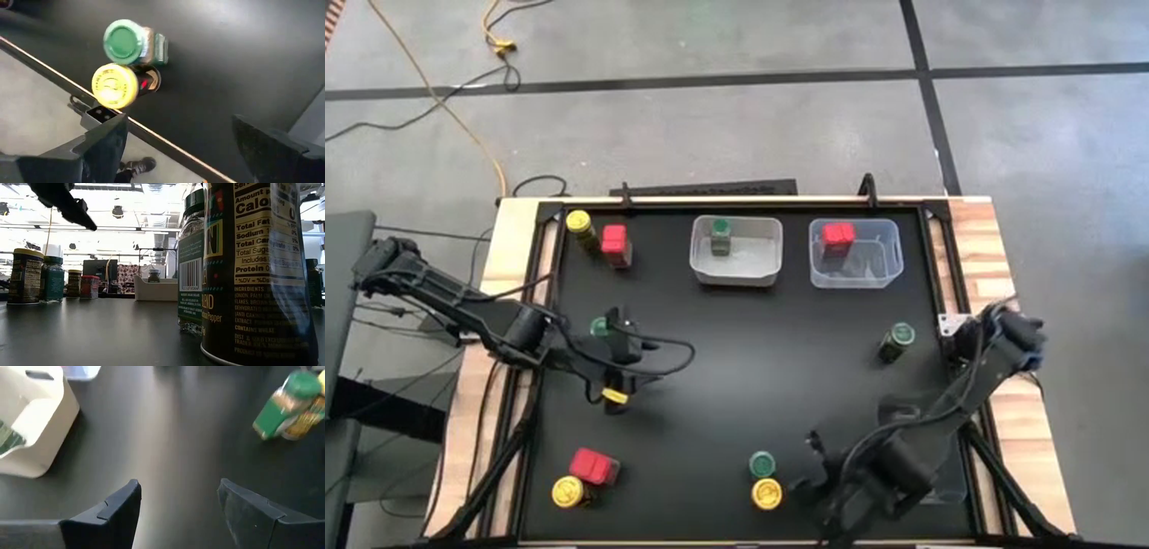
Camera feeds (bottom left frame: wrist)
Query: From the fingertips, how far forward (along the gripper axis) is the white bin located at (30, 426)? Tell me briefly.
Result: Looks like 0.244 m.
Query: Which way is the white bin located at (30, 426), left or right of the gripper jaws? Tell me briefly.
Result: Left, no doubt.
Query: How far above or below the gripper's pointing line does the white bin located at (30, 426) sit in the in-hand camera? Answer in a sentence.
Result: Moving 0.003 m up aligns it.
